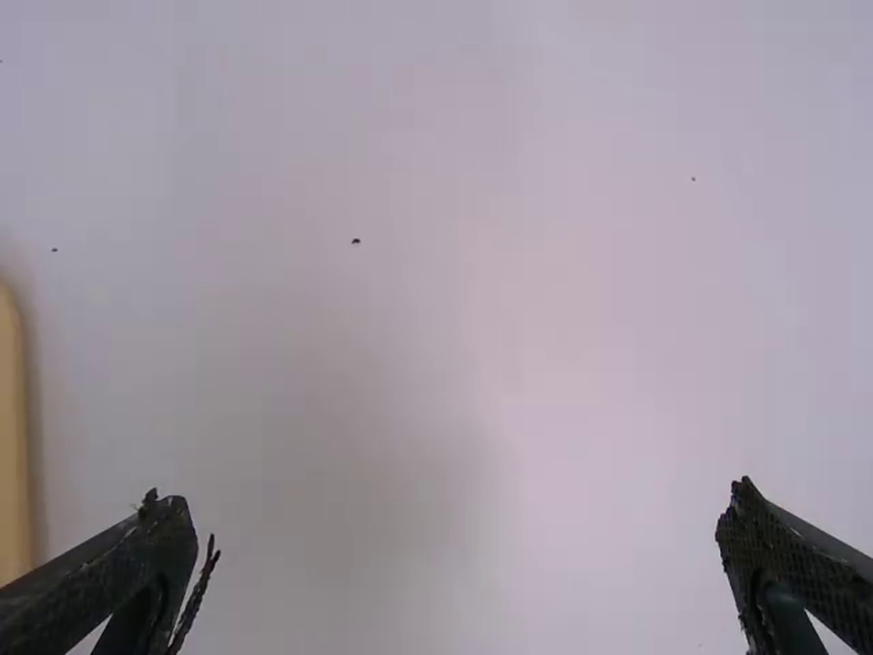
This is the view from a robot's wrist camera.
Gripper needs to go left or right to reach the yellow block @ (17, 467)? The answer is left.
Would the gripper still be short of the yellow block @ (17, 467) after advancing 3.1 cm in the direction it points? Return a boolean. True
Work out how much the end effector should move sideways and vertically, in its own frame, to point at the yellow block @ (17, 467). It's 14.8 cm to the left and 4.8 cm down in the gripper's frame.
